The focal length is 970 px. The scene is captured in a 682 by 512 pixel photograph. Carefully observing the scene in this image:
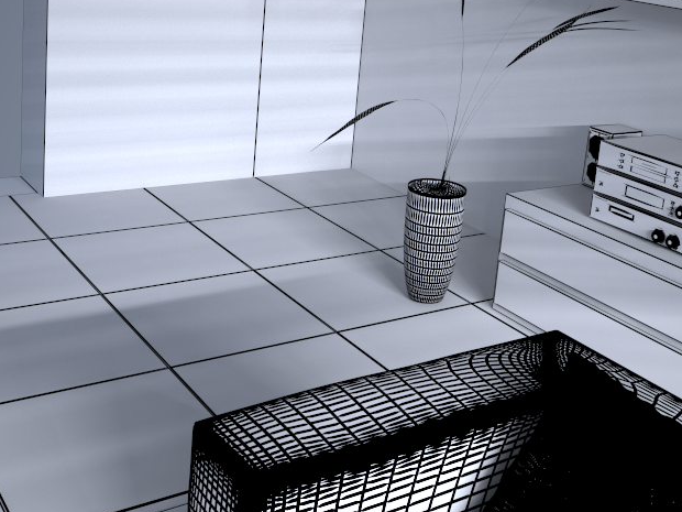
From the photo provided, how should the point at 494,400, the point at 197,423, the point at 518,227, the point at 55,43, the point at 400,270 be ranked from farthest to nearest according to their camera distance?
1. the point at 55,43
2. the point at 400,270
3. the point at 518,227
4. the point at 494,400
5. the point at 197,423

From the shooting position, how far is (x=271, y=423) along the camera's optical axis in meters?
1.72

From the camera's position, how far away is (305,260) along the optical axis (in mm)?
3983

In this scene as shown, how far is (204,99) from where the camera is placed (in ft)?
15.5

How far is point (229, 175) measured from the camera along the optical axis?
4.95 meters

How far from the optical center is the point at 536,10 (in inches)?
157

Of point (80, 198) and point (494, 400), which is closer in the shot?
point (494, 400)

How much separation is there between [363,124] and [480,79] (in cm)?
99

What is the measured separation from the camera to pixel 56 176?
4459 mm

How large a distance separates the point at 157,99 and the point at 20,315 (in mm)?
1586

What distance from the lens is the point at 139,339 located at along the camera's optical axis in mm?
3217

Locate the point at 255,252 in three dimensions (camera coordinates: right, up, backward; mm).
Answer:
(-347, 17, -4020)

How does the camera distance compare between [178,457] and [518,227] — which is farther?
[518,227]

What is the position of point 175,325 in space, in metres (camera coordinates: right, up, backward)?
(-0.55, -0.22, -3.33)

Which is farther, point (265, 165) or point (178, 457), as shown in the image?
point (265, 165)

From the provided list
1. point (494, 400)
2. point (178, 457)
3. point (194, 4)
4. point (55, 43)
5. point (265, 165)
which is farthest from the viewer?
point (265, 165)

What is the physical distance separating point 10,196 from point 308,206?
4.42 ft

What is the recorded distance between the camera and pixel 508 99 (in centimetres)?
422

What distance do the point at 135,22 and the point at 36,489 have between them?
8.32ft

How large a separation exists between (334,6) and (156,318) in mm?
2243

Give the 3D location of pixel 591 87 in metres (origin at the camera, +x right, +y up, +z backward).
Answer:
(1.01, 0.67, -3.81)

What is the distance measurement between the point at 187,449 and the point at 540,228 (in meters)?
1.42

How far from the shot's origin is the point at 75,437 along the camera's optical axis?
2666 mm
